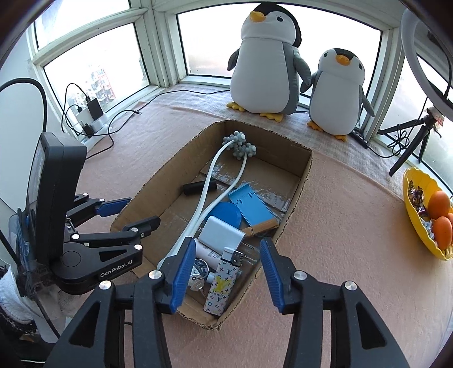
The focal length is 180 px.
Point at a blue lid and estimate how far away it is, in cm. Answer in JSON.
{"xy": [224, 212], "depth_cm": 23.2}
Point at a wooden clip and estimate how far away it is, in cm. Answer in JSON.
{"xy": [260, 228], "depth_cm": 21.1}
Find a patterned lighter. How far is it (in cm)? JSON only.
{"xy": [223, 280], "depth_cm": 17.3}
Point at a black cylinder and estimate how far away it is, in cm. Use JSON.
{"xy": [195, 187], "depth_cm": 26.0}
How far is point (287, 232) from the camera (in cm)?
22.9
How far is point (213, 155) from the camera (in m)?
0.307
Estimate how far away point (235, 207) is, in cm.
23.7
